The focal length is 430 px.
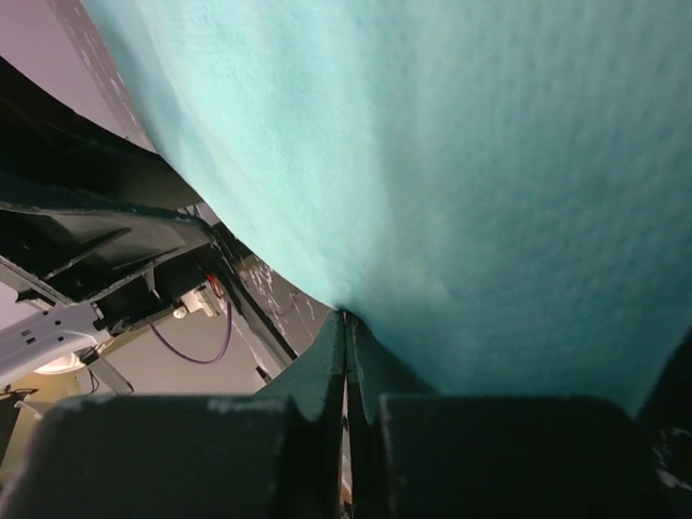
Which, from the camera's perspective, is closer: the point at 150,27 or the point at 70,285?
the point at 150,27

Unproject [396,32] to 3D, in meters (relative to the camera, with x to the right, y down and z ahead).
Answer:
(0.007, -0.035, 0.064)

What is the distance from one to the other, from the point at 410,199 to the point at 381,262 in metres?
0.027

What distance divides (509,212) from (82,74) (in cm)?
75.5

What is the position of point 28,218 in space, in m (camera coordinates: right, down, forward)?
(-0.147, -0.021, 0.191)

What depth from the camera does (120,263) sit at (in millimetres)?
218

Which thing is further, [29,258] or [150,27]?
[29,258]

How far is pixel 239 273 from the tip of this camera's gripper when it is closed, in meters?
0.261

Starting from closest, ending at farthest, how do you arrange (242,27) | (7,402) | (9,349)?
(242,27) < (9,349) < (7,402)

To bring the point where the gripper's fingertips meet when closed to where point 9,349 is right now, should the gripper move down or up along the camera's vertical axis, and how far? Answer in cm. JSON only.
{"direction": "down", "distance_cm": 7.2}

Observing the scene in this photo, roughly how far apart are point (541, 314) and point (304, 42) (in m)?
0.067

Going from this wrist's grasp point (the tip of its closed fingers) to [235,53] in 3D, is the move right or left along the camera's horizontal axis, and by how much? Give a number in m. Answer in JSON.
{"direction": "left", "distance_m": 0.027}

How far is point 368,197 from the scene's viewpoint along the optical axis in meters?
0.096

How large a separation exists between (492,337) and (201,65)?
11.3 cm

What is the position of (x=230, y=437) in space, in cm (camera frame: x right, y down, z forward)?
(-0.9, 1.3, 3.2)

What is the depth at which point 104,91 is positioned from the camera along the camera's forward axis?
0.550 m

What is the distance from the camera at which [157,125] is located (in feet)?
0.687

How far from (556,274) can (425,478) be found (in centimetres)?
4.7

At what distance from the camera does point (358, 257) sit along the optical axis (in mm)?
117

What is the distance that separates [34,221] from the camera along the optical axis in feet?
0.629

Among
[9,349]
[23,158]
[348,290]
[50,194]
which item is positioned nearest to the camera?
[348,290]

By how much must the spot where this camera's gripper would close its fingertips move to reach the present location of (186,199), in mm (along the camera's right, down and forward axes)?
(-89, -55, 86)

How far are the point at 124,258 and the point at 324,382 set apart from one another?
0.173 m

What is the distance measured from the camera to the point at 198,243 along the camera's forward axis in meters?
0.208

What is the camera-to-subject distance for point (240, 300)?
507 mm

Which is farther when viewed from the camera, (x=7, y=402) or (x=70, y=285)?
(x=7, y=402)

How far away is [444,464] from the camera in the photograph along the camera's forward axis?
31mm
